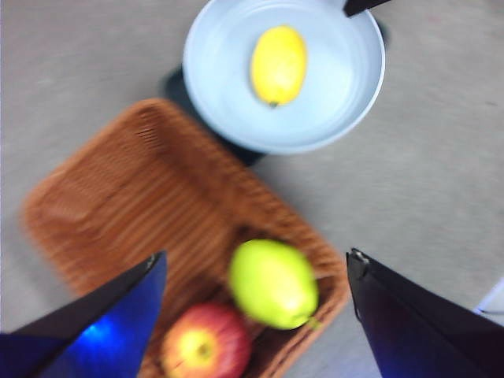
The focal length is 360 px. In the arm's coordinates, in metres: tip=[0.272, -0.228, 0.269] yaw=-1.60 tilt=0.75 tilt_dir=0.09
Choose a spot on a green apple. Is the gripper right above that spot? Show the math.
Green apple: pixel (272, 279)
Where the gripper would land: (282, 300)
Error right in the image: about -0.008 m
Error up in the image: about 0.017 m
Image right, in the arm's axes = (cos(yaw), sin(yaw)) = (cos(-1.60), sin(-1.60)) = (-0.029, -1.000)
Image up, in the arm's axes = (-sin(yaw), cos(yaw)) = (1.000, -0.029)
Move = error right * image right + error up * image up = -0.008 * (-0.029, -1.000) + 0.017 * (1.000, -0.029) = (0.017, 0.008) m
Goal = tip + move = (0.272, -0.228) + (0.017, 0.008) = (0.289, -0.220) m
Distance to move = sqrt(0.017^2 + 0.008^2) = 0.019 m
Lined up (within 0.02 m)? 0.019 < 0.02, so yes
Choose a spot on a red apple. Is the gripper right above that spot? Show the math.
Red apple: pixel (207, 342)
Where the gripper would land: (282, 300)
Error right in the image: about -0.063 m
Error up in the image: about -0.032 m
Image right, in the arm's axes = (cos(yaw), sin(yaw)) = (cos(-1.60), sin(-1.60)) = (-0.029, -1.000)
Image up, in the arm's axes = (-sin(yaw), cos(yaw)) = (1.000, -0.029)
Move = error right * image right + error up * image up = -0.063 * (-0.029, -1.000) + (-0.032) * (1.000, -0.029) = (-0.030, 0.064) m
Goal = tip + move = (0.272, -0.228) + (-0.030, 0.064) = (0.242, -0.164) m
Distance to move = sqrt((-0.030)^2 + 0.064^2) = 0.071 m
Lined up (within 0.02 m)? 0.071 >= 0.02, so no
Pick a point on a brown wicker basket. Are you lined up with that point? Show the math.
Brown wicker basket: pixel (151, 187)
Where the gripper would land: (282, 300)
Error right in the image: about -0.151 m
Error up in the image: about 0.135 m
Image right, in the arm's axes = (cos(yaw), sin(yaw)) = (cos(-1.60), sin(-1.60)) = (-0.029, -1.000)
Image up, in the arm's axes = (-sin(yaw), cos(yaw)) = (1.000, -0.029)
Move = error right * image right + error up * image up = -0.151 * (-0.029, -1.000) + 0.135 * (1.000, -0.029) = (0.139, 0.147) m
Goal = tip + move = (0.272, -0.228) + (0.139, 0.147) = (0.411, -0.081) m
Distance to move = sqrt(0.139^2 + 0.147^2) = 0.202 m
Lined up (within 0.02 m)? 0.202 >= 0.02, so no
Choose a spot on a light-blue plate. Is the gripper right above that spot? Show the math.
Light-blue plate: pixel (342, 84)
Where the gripper would land: (282, 300)
Error right in the image: about 0.078 m
Error up in the image: about 0.251 m
Image right, in the arm's axes = (cos(yaw), sin(yaw)) = (cos(-1.60), sin(-1.60)) = (-0.029, -1.000)
Image up, in the arm's axes = (-sin(yaw), cos(yaw)) = (1.000, -0.029)
Move = error right * image right + error up * image up = 0.078 * (-0.029, -1.000) + 0.251 * (1.000, -0.029) = (0.249, -0.085) m
Goal = tip + move = (0.272, -0.228) + (0.249, -0.085) = (0.521, -0.313) m
Distance to move = sqrt(0.249^2 + (-0.085)^2) = 0.263 m
Lined up (within 0.02 m)? 0.263 >= 0.02, so no
